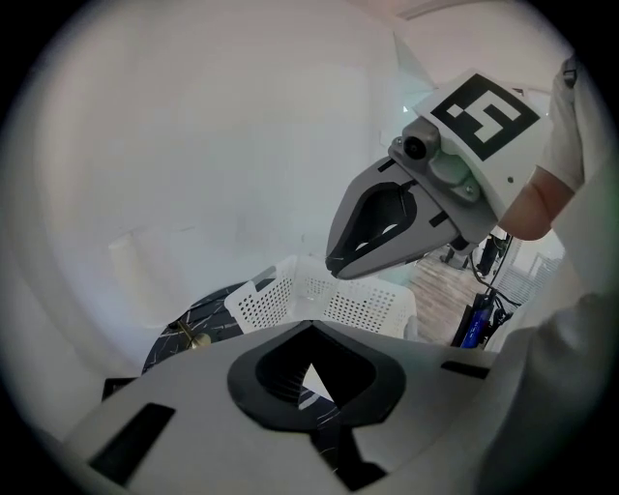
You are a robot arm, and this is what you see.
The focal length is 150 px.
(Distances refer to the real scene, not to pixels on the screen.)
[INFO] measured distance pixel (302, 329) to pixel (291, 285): 377 mm
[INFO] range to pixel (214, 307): 490 mm
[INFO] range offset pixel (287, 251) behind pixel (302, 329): 620 mm
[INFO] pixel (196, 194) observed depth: 430 mm
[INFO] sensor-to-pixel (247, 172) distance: 491 mm
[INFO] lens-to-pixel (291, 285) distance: 461 mm
